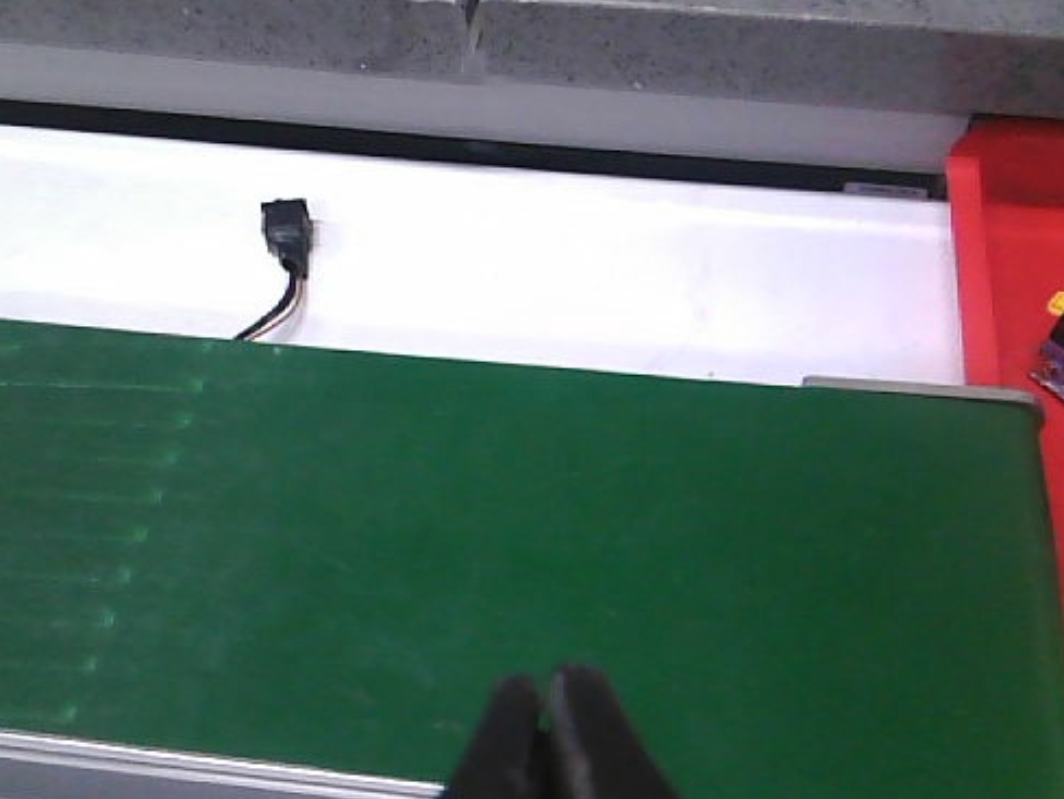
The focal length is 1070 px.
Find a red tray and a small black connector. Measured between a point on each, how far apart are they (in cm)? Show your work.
Red tray: at (1041, 190), depth ≈ 48.8 cm
Small black connector: at (286, 227), depth ≈ 48.9 cm
Gap across the image ≈ 34.2 cm
Depth gap = 48.9 - 48.8 = 0.1 cm
Distance = √(gap across the image² + depth gap²) = √(34.2² + 0.1²) = 34.2 cm
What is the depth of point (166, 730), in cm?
30.4
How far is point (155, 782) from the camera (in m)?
0.31
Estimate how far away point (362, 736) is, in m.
0.30
